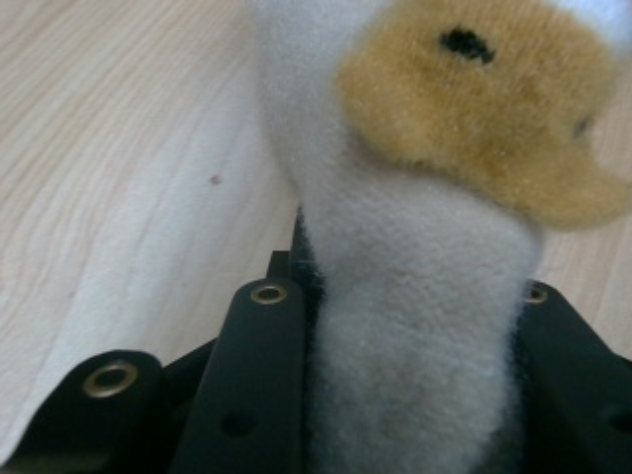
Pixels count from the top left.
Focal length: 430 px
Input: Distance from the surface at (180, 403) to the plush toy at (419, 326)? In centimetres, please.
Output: 4.0 centimetres
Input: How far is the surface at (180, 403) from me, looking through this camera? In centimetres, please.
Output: 7.0 centimetres
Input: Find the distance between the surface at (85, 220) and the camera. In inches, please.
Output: 6.2 inches
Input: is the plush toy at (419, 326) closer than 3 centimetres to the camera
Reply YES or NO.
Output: NO
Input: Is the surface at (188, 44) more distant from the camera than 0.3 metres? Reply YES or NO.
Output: NO
